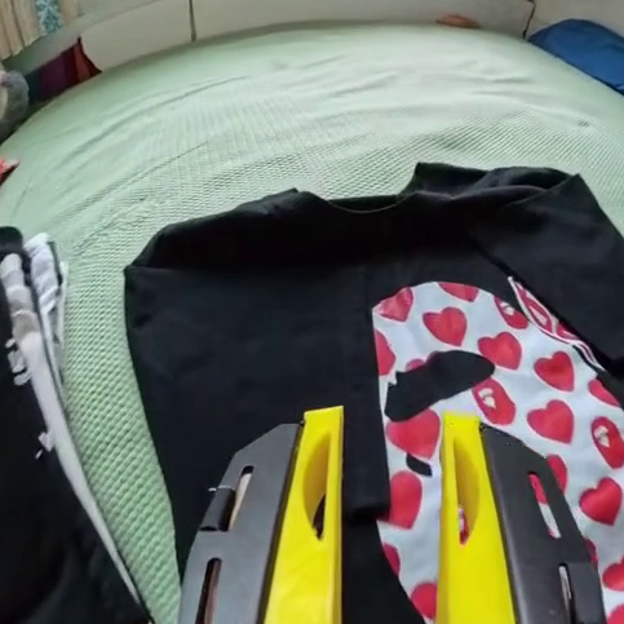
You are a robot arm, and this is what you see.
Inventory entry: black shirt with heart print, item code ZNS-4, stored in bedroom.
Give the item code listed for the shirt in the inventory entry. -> ZNS-4
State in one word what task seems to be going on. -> Folding
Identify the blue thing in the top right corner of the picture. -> It is a soft blue bundle that looks like fabric or a pillow.
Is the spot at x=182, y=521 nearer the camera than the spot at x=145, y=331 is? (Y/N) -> Y.
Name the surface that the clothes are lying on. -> A green textured bed cover
